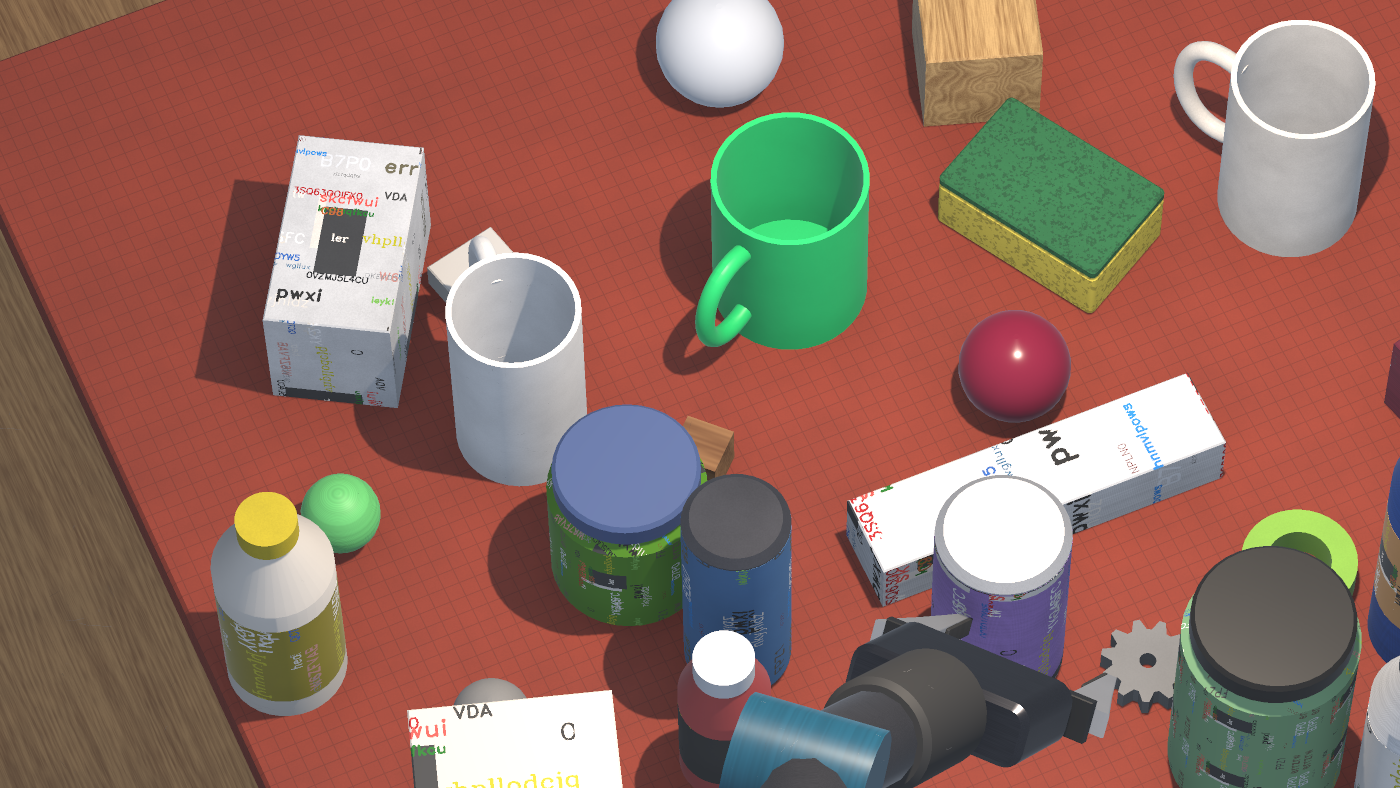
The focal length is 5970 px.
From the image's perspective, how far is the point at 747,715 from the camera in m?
2.61

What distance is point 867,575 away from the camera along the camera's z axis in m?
2.98

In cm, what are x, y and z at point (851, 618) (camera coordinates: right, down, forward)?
(7.5, 11.2, 296.8)

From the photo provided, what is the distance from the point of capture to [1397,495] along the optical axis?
2.84 m

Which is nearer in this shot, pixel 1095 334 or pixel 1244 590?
pixel 1244 590

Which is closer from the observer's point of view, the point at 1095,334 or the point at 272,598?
the point at 272,598

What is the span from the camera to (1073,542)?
2.99 metres

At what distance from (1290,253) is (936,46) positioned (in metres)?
0.21

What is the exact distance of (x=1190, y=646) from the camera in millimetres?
2815

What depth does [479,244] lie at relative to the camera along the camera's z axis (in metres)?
2.97

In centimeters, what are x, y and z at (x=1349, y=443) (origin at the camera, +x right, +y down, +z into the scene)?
(32.8, 2.5, 301.7)

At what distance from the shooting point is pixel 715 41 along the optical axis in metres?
3.08

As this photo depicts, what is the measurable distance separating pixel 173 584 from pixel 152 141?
266 millimetres

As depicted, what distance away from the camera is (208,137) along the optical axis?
3121mm

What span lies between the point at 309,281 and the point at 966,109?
0.37 m

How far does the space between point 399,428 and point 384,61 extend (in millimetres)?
226

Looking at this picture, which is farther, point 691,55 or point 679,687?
point 691,55
